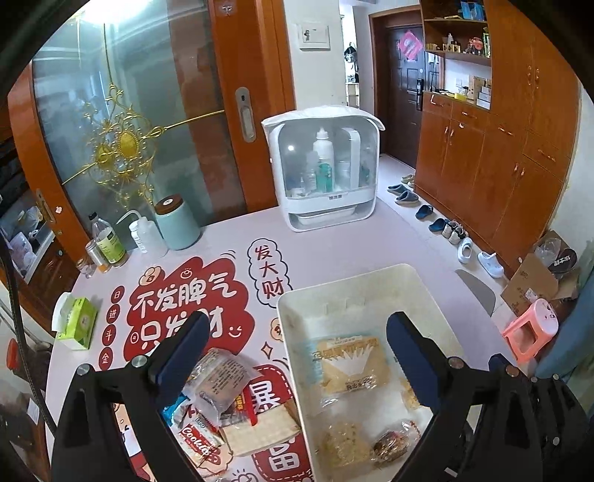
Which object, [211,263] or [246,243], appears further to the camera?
[246,243]

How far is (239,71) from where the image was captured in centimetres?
43.4

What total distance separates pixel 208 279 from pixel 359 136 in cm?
49.0

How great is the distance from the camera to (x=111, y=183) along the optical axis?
51.7 centimetres

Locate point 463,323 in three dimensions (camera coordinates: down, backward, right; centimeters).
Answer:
(14.4, -35.0, 33.7)

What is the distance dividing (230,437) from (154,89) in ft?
2.564

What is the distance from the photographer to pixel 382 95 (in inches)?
94.11

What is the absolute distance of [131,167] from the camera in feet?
1.662

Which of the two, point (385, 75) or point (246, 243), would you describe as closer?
point (246, 243)

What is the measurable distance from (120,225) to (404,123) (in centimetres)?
309.7

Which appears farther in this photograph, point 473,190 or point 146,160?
point 473,190

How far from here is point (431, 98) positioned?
1356 mm

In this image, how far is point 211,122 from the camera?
1.726 feet

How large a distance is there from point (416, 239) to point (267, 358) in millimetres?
459

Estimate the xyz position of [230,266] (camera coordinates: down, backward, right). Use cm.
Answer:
(3.7, -53.9, -15.8)

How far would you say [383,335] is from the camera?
1.202 ft

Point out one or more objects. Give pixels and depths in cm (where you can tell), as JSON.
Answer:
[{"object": "large yellow pack", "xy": [349, 366], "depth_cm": 31.0}, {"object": "white plastic bin", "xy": [356, 286], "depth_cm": 37.8}, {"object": "teal canister", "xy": [176, 221], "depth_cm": 54.8}, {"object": "pink stool", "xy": [530, 330]}, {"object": "green tissue box", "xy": [75, 321]}]

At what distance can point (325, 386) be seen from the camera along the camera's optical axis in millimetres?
289
